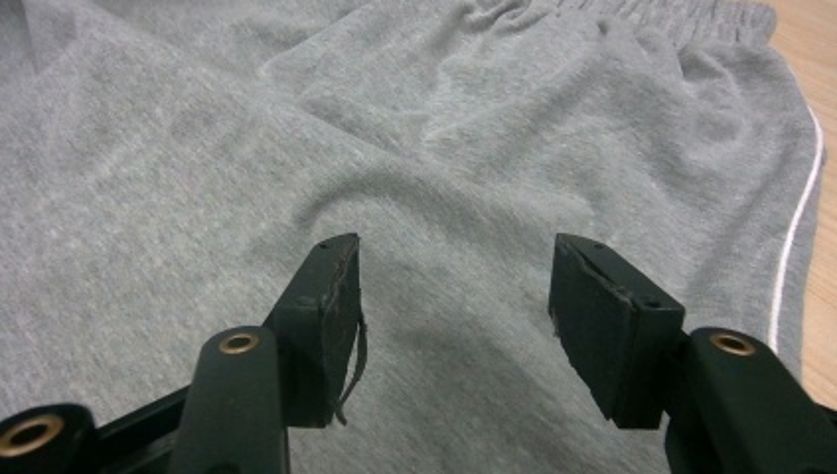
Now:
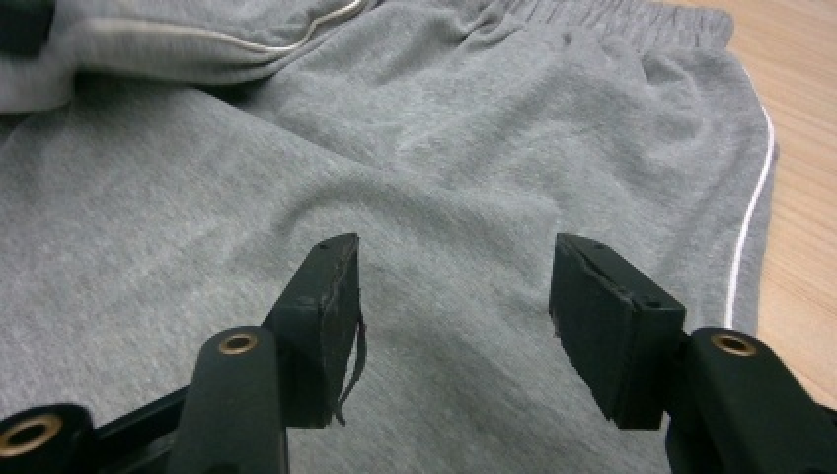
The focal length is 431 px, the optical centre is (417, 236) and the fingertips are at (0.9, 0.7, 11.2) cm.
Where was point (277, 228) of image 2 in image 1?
[298, 219]
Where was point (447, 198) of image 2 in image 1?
[478, 195]
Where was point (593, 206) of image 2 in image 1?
[628, 208]
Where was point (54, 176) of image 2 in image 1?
[57, 153]
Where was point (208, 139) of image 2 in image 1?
[224, 121]
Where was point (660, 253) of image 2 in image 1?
[697, 261]
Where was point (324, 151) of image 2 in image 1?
[350, 139]
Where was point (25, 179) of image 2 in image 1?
[26, 155]
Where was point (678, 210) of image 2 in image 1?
[717, 215]
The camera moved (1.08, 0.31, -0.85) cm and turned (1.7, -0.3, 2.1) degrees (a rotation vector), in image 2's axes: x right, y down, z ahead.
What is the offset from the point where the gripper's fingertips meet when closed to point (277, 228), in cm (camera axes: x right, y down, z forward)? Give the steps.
Same point in image 1: (298, 219)
Lens distortion: small
With the camera's turn undone = (298, 219) rotated by (-1.7, 0.3, -2.1) degrees = (300, 236)
Parallax in x = 300 - 277 = 23 px
Pixels from centre = 300 - 417 = -117 px
Depth = (focal length · move right - pixels from centre · move ahead) / parallax = (431 · 1.08 - (-117) · (-0.85)) / 23 = (465.48 - 99.45) / 23 = 366.03 / 23 = 15.9 cm
Right of the camera = (x - centre x) · depth / focal length = (277 - 417) · 15.9 / 431 = -5.2 cm
Down from the camera = (y - centre y) · depth / focal length = (228 - 236) · 15.9 / 431 = -0.3 cm
Offset = (right, down, depth) - fingertips = (-5.2, -0.3, 15.9) - (0.9, 0.7, 11.2) = (-6.1, -1.0, 4.7) cm
Between the fingers? no
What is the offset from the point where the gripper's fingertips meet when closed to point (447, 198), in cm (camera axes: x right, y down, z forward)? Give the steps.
Same point in image 1: (478, 195)
Lens distortion: small
With the camera's turn undone = (478, 195) rotated by (-1.7, 0.3, -2.1) degrees = (479, 206)
Parallax in x = 479 - 447 = 32 px
Pixels from centre = 479 - 417 = 62 px
Depth = (focal length · move right - pixels from centre · move ahead) / parallax = (431 · 1.08 - 62 · (-0.85)) / 32 = (465.48 - (-52.7)) / 32 = 518.18 / 32 = 16.2 cm
Right of the camera = (x - centre x) · depth / focal length = (447 - 417) · 16.2 / 431 = 1.1 cm
Down from the camera = (y - centre y) · depth / focal length = (198 - 236) · 16.2 / 431 = -1.4 cm
Offset = (right, down, depth) - fingertips = (1.1, -1.4, 16.2) - (0.9, 0.7, 11.2) = (0.2, -2.1, 5.0) cm
Between the fingers? no
